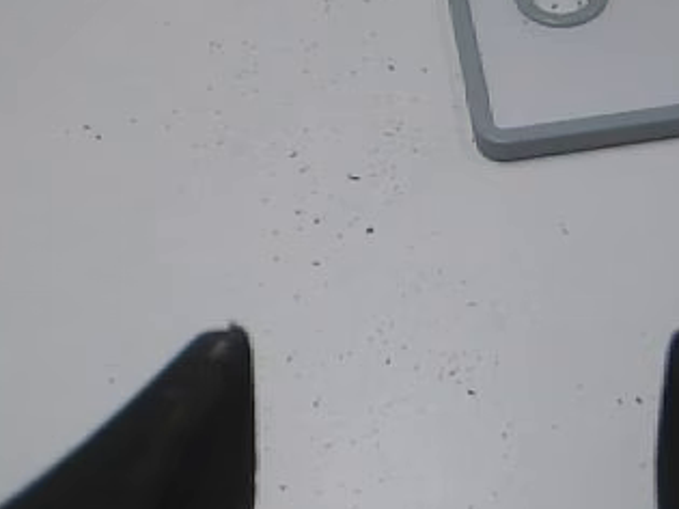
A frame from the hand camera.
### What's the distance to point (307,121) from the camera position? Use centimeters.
Roughly 42.4 cm.

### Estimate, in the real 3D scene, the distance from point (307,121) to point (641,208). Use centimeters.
Roughly 13.6 cm.

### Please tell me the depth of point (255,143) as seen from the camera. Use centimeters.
Roughly 42.2 cm.

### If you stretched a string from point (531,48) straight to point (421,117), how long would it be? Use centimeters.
Roughly 5.4 cm.

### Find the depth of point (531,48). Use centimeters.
Roughly 42.1 cm.

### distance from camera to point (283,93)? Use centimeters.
Roughly 43.3 cm.

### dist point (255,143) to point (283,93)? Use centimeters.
Roughly 2.6 cm.

